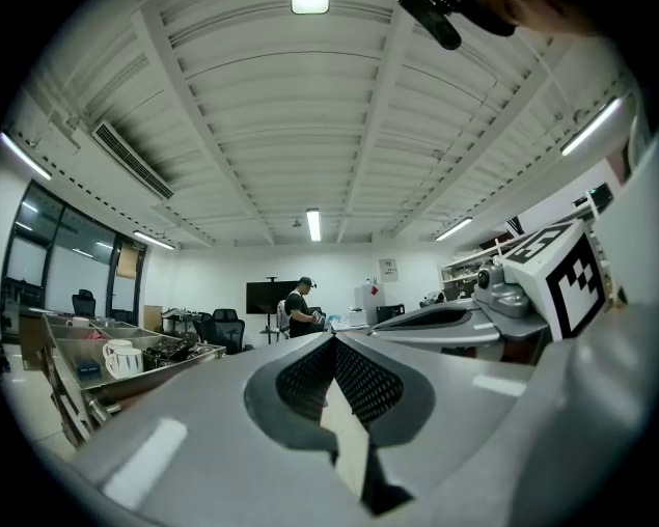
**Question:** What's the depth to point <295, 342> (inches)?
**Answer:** 3.6

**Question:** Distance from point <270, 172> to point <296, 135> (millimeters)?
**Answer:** 721

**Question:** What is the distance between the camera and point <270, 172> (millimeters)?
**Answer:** 2064

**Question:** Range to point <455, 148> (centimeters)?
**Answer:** 170.7

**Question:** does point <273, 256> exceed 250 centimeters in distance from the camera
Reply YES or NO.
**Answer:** YES

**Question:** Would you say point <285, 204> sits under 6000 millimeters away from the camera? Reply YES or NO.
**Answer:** YES

